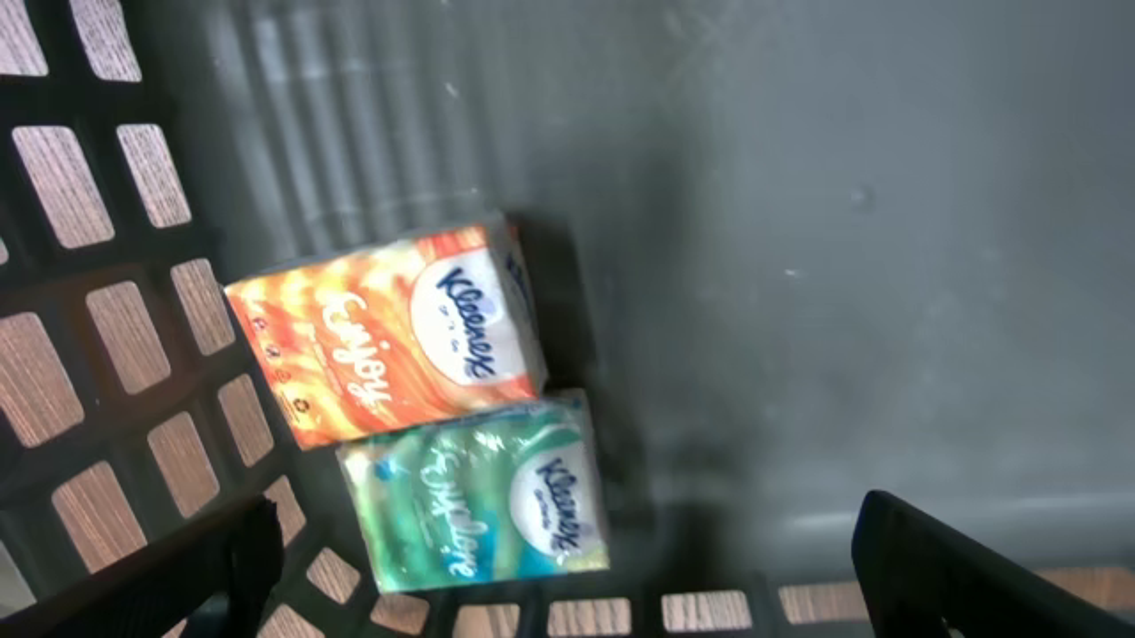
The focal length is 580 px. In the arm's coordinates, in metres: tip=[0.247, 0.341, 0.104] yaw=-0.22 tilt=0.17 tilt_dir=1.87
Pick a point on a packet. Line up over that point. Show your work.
Packet: pixel (474, 486)
Going straight down, the gripper lands at: (589, 346)
Gap right in the image ≈ -0.030 m
Gap up in the image ≈ -0.034 m
Image right, in the arm's axes = (cos(yaw), sin(yaw)) = (cos(-0.22), sin(-0.22)) = (0.976, -0.218)
Image up, in the arm's axes = (-sin(yaw), cos(yaw)) = (0.218, 0.976)
Move = gap right * image right + gap up * image up = -0.030 * (0.976, -0.218) + (-0.034) * (0.218, 0.976) = (-0.037, -0.027) m
Goal = tip + move = (0.247, 0.341) + (-0.037, -0.027) = (0.210, 0.314) m
Distance to move = sqrt((-0.037)^2 + (-0.027)^2) = 0.046 m
Lined up already (within 0.02 m)? 0.046 >= 0.02, so no
